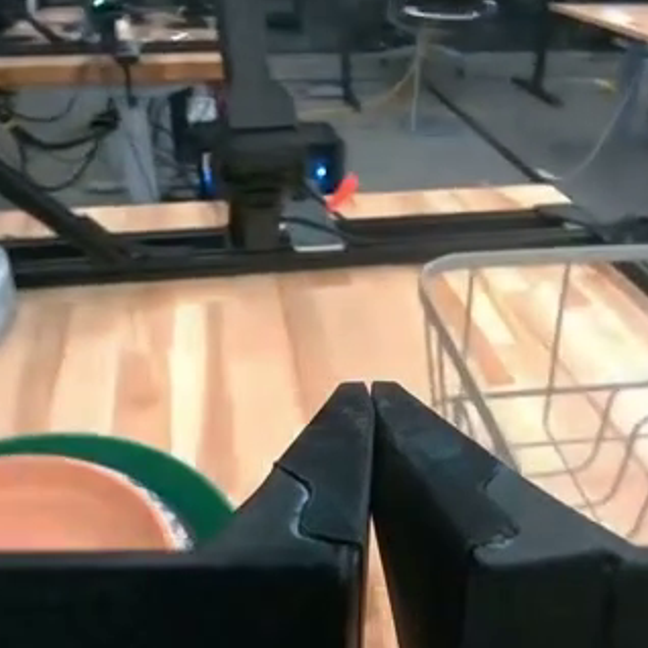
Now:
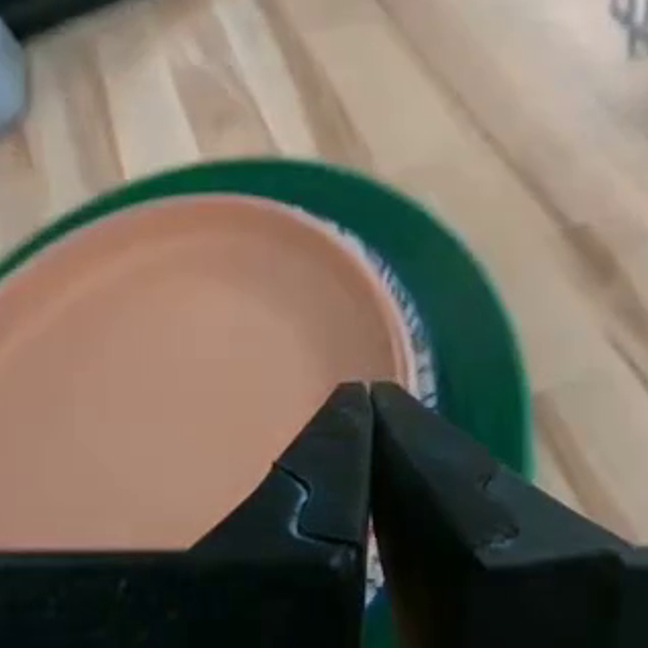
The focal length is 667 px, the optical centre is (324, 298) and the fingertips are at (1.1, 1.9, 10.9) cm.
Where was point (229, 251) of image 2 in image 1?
[77, 507]
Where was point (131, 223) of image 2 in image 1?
[19, 468]
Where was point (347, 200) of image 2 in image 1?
[187, 494]
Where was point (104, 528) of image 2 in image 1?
out of view
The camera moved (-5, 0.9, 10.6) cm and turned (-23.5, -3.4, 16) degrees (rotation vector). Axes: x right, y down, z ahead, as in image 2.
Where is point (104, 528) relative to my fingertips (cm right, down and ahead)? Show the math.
Match in image 1: out of view, so can't triangulate
Estimated depth: about 23.8 cm
Right of the camera = (x - centre x) * depth / focal length = (104 - 324) * 23.8 / 667 = -7.9 cm
Down from the camera = (y - centre y) * depth / focal length = (528 - 298) * 23.8 / 667 = 8.2 cm
From the fingertips = (right, down, depth) - fingertips = (-7.9, 8.2, 23.8) - (1.1, 1.9, 10.9) = (-9.0, 6.3, 12.9) cm
Between the fingers? no
